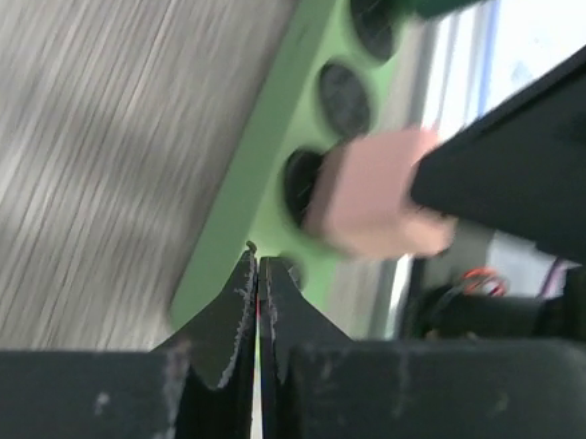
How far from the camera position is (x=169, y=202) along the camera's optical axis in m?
0.191

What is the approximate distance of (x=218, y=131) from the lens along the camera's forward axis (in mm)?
208

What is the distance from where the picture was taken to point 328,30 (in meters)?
0.215

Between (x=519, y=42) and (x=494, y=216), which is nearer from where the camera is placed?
(x=494, y=216)

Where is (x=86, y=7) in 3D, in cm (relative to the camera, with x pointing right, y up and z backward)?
(-7.0, 7.1, -17.1)

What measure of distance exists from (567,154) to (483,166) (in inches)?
0.68

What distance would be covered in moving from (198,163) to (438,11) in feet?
0.438

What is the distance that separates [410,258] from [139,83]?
17.9cm

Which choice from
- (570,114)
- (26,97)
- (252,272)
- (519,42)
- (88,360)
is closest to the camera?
(88,360)

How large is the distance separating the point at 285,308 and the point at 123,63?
122 mm

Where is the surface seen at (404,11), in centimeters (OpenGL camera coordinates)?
(5.3, 9.9, -24.9)

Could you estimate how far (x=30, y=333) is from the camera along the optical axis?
6.07 inches

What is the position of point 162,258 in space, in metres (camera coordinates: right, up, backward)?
(-0.047, -0.014, -0.187)

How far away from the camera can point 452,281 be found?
31.3 centimetres

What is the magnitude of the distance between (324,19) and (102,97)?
3.94 inches

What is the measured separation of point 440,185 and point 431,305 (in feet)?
0.593

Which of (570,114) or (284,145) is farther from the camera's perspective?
(284,145)

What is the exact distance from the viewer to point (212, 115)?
206 millimetres

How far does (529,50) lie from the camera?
424mm

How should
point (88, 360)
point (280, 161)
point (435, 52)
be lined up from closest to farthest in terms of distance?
point (88, 360)
point (280, 161)
point (435, 52)

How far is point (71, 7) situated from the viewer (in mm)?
168

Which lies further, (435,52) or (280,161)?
(435,52)

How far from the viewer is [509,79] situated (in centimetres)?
39.4
